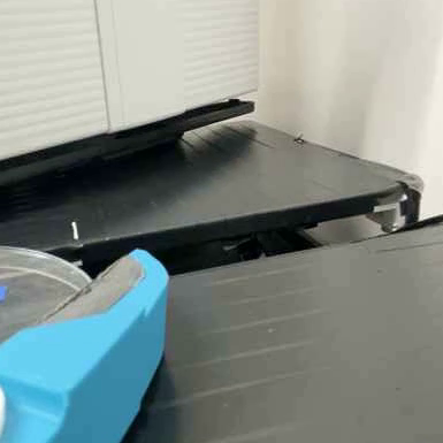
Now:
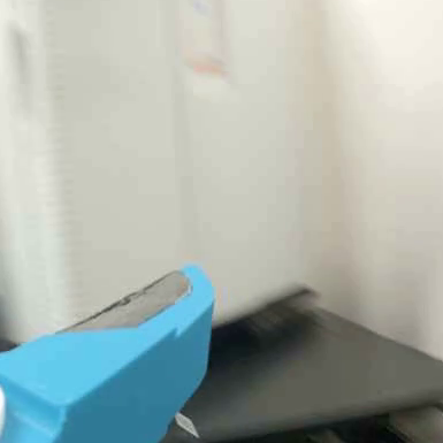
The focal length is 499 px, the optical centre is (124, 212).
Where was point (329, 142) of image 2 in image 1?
out of view
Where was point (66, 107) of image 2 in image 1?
out of view
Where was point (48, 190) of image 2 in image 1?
out of view
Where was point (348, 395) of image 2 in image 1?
[264, 200]
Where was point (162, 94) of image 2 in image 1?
out of view
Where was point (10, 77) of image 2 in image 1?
out of view
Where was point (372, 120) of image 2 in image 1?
out of view
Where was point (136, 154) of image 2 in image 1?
out of view
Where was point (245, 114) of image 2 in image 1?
out of view
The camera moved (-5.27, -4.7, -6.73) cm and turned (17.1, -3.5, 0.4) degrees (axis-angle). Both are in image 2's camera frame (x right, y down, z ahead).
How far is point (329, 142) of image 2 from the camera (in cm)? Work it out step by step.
Match in image 1: out of view, so can't triangulate
Depth by eye: about 58.6 cm
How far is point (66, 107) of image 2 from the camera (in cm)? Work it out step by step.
Match in image 1: out of view, so can't triangulate
Depth by eye: about 35.8 cm
